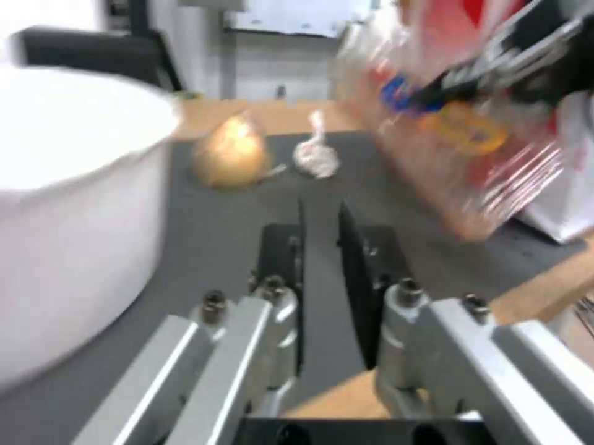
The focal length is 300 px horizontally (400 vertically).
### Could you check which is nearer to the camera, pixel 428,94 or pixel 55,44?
pixel 428,94

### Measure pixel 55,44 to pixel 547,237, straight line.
72.4 cm

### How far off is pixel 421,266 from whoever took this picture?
28.8 cm

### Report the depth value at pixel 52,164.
26.9 cm

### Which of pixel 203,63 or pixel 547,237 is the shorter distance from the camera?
pixel 547,237

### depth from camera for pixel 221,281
24.1 cm

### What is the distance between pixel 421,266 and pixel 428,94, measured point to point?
11.9 cm

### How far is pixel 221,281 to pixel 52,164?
18.0 cm

